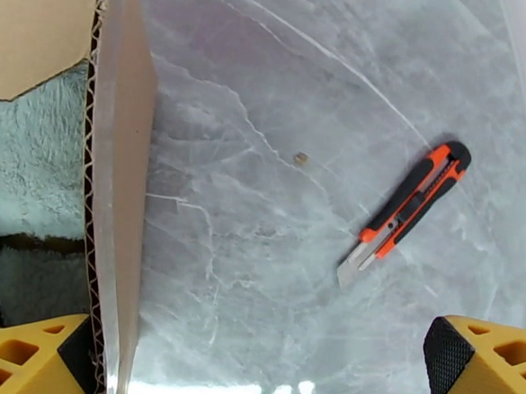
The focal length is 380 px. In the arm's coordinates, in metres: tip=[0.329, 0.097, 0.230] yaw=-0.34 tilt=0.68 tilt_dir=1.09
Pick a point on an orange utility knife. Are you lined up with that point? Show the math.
Orange utility knife: pixel (407, 211)
Spot straight below the gripper: (237, 264)
Offset right in the picture ≈ 0.150 m
Offset up in the picture ≈ 0.040 m
Picture right, in the arm's axes = (cos(yaw), sin(yaw)) = (cos(-0.34), sin(-0.34)) = (0.943, -0.333)
Picture up, in the arm's axes = (-sin(yaw), cos(yaw)) = (0.333, 0.943)
Move = offset right · picture right + offset up · picture up = 0.150 · (0.943, -0.333) + 0.040 · (0.333, 0.943) = (0.155, -0.012) m
Goal = tip + move = (0.329, 0.097) + (0.155, -0.012) = (0.484, 0.085) m
Length of the move = √(0.155² + (-0.012)²) = 0.155 m
Lined up (within 0.02 m)? 0.155 ≥ 0.02, so no
